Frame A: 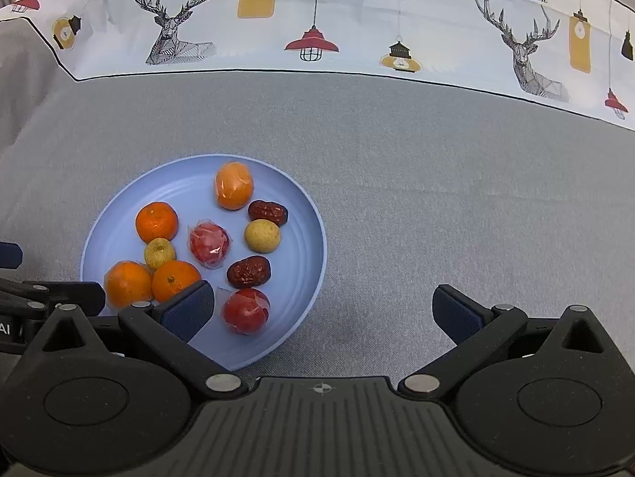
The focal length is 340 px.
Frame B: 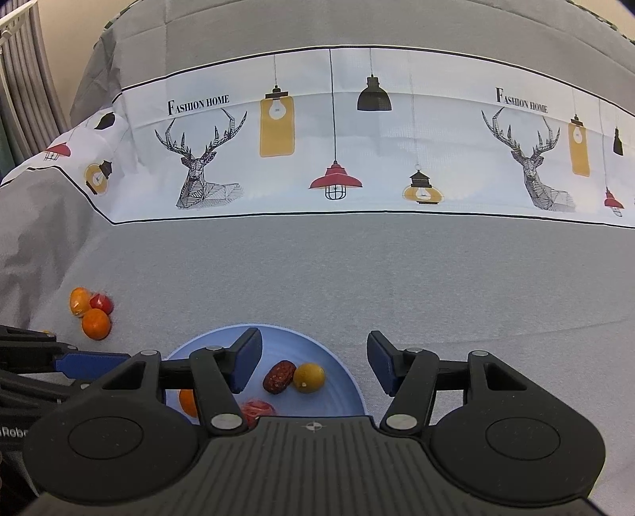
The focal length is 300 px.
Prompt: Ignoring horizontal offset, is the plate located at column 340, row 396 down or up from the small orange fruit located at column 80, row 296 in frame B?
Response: down

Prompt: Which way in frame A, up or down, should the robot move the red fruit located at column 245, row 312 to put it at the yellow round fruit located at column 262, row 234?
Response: up

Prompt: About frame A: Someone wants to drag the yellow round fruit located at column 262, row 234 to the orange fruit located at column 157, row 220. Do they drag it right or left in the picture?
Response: left

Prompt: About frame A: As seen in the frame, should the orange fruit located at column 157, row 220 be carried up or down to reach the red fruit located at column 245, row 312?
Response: down

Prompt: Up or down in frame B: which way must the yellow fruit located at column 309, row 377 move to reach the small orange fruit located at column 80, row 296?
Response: up

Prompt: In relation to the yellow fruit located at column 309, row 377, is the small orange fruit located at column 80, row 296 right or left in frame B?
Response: left

